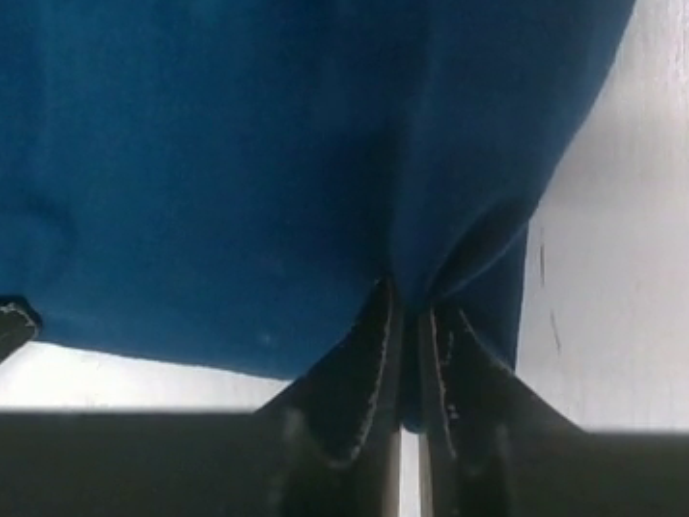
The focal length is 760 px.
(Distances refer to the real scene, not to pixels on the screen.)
Operator: How far from pixel (x=676, y=377) is pixel (x=639, y=271)?
Robot: 1.0 inches
Operator: Pixel (x=303, y=334) from pixel (x=288, y=278), distance?
Robot: 0.5 inches
Operator: how far away is pixel (x=290, y=232) from pixel (x=280, y=89)
Robot: 1.2 inches
Operator: Which of the two, pixel (x=439, y=6) or pixel (x=303, y=334), is further from the camera?
Robot: pixel (x=303, y=334)
Operator: What distance is pixel (x=676, y=377) from the camera at?
Robot: 6.4 inches
Operator: Camera distance of pixel (x=639, y=271)?
Robot: 6.3 inches
